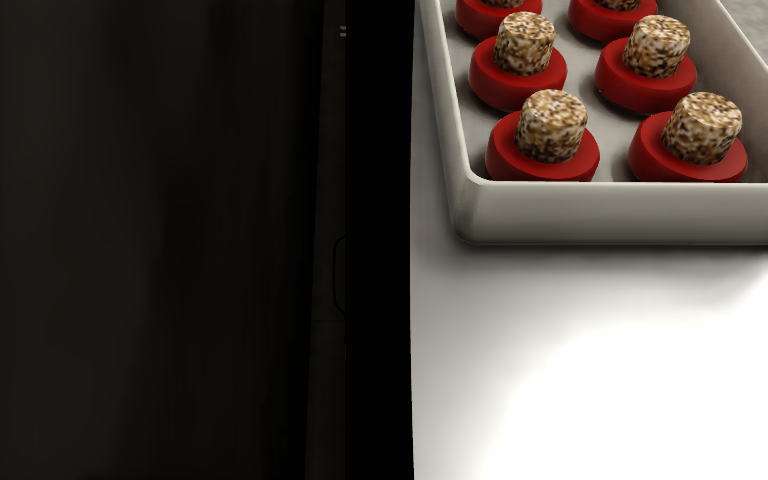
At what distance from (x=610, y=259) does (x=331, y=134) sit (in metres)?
2.158

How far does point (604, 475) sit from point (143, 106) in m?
0.258

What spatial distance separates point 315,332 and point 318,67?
3.453ft

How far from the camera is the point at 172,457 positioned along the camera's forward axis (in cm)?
35.7

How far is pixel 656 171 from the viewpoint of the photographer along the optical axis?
0.284 metres

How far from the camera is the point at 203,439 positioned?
17.16 inches

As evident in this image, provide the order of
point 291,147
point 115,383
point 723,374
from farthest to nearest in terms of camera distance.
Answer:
point 291,147 > point 115,383 > point 723,374

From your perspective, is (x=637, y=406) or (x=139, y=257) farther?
(x=139, y=257)

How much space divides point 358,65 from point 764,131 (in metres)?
0.283

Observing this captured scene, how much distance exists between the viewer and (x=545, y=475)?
21.2cm

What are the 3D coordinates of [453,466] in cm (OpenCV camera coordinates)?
(2.4, 7.7, 21.2)

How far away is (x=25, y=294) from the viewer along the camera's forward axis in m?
0.192

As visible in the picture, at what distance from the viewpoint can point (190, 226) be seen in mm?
398

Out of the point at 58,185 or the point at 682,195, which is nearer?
the point at 58,185

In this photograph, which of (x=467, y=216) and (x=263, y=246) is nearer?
(x=467, y=216)

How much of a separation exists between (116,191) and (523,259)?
0.584 ft

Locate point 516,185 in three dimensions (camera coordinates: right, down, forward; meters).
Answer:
(0.052, -0.021, 0.244)

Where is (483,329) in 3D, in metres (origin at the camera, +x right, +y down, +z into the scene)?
(0.039, 0.035, 0.248)

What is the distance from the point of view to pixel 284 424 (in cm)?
102.6

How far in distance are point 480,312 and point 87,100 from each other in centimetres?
17.4

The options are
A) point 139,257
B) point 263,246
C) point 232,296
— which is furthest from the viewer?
point 263,246

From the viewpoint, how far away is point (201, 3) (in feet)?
1.404

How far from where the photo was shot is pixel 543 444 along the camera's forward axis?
0.219 m
